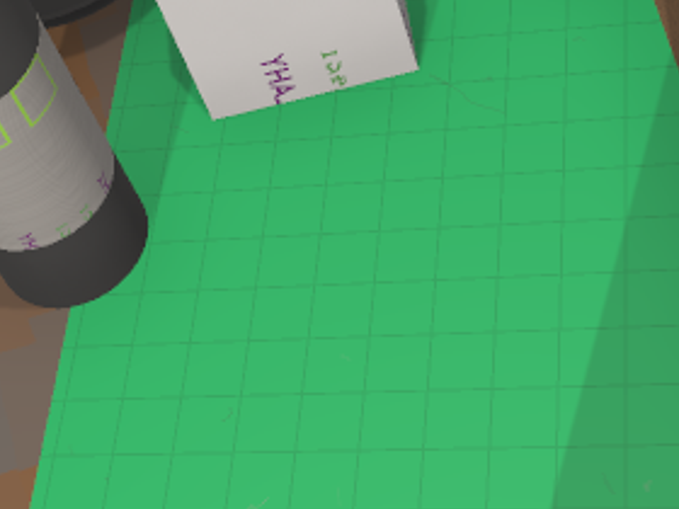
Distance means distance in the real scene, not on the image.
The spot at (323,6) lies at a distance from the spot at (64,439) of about 7.2in.
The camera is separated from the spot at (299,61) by 26.8in.
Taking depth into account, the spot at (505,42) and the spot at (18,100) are 8.0in apart.
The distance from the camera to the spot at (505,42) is 27.2in.
